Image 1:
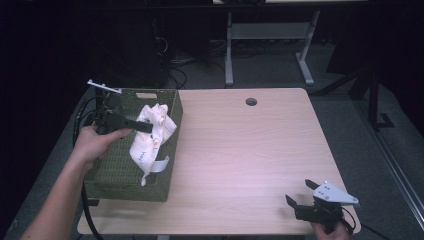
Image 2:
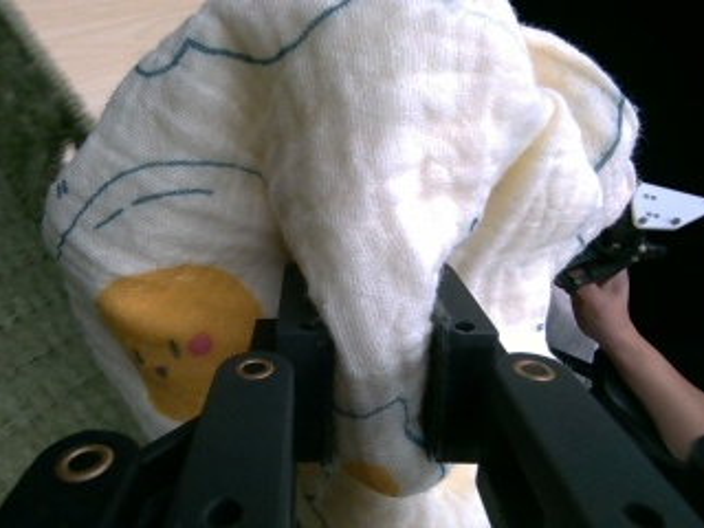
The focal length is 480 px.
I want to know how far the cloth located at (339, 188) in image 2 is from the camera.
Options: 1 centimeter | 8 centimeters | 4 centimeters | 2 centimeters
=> 8 centimeters
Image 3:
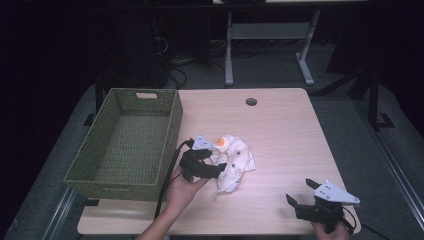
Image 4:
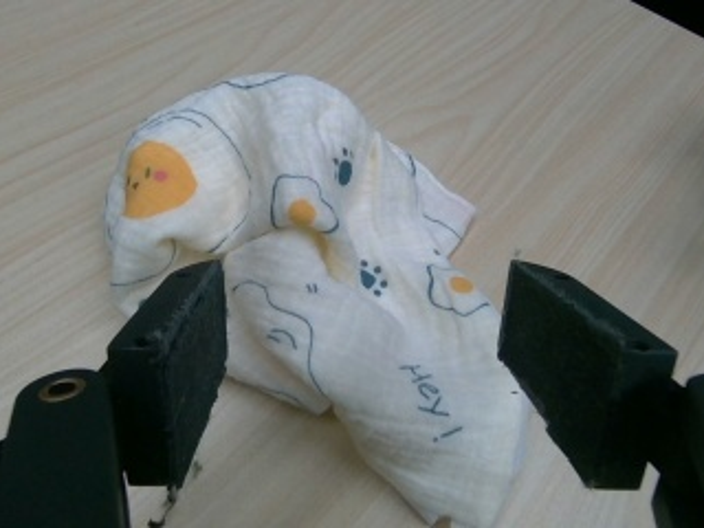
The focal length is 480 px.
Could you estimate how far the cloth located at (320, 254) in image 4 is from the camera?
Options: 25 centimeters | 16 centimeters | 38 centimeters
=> 16 centimeters
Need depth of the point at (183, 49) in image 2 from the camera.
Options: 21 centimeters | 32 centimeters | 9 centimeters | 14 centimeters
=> 9 centimeters
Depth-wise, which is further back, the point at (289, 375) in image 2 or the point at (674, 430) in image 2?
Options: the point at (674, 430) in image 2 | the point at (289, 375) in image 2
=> the point at (674, 430) in image 2
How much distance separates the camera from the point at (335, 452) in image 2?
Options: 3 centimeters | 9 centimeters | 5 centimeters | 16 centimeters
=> 9 centimeters
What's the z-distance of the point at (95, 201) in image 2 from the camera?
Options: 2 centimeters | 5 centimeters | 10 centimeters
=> 10 centimeters
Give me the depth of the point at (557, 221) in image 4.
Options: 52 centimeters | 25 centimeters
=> 25 centimeters
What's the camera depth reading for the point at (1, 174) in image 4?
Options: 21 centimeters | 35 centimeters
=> 21 centimeters
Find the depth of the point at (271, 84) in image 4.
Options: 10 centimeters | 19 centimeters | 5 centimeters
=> 19 centimeters
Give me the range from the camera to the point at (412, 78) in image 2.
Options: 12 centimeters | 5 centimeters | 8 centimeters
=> 8 centimeters
